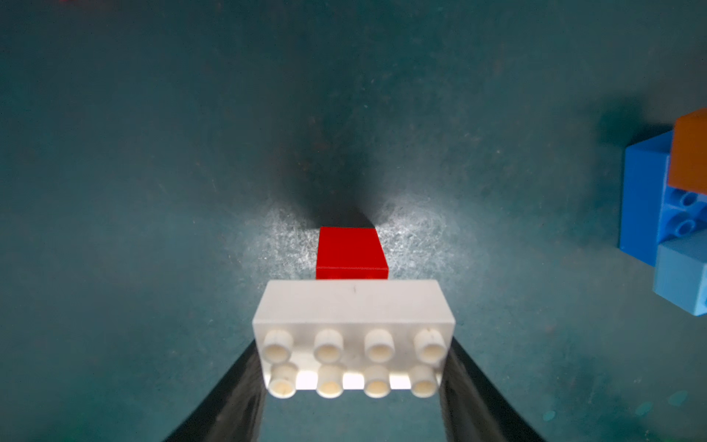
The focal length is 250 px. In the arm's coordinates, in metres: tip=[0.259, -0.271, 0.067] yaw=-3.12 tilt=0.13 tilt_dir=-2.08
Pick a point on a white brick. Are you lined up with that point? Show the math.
White brick: at (353, 305)
Where the gripper would land: (350, 355)
Offset right in the picture ≈ 0.001 m
Offset up in the picture ≈ 0.028 m
Picture right, in the arm's axes = (cos(yaw), sin(yaw)) = (cos(-3.12), sin(-3.12)) = (-1.000, -0.022)
Picture up, in the arm's axes = (-sin(yaw), cos(yaw)) = (0.022, -1.000)
Move = offset right × picture right + offset up × picture up = 0.001 × (-1.000, -0.022) + 0.028 × (0.022, -1.000) = (0.000, -0.028) m
Target = tip + move = (0.259, -0.271) + (0.000, -0.028) = (0.259, -0.299) m
Distance to move = √(0.000² + (-0.028)²) = 0.028 m
Lined up (within 0.02 m)? 0.028 ≥ 0.02, so no
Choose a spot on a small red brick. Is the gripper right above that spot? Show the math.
Small red brick: at (350, 252)
Where the gripper would land: (350, 355)
Offset right in the picture ≈ 0.003 m
Offset up in the picture ≈ 0.026 m
Picture right, in the arm's axes = (cos(yaw), sin(yaw)) = (cos(-3.12), sin(-3.12)) = (-1.000, -0.022)
Picture up, in the arm's axes = (-sin(yaw), cos(yaw)) = (0.022, -1.000)
Move = offset right × picture right + offset up × picture up = 0.003 × (-1.000, -0.022) + 0.026 × (0.022, -1.000) = (-0.002, -0.026) m
Target = tip + move = (0.259, -0.271) + (-0.002, -0.026) = (0.257, -0.297) m
Distance to move = √((-0.002)² + (-0.026)²) = 0.026 m
Lined up (within 0.02 m)? 0.026 ≥ 0.02, so no
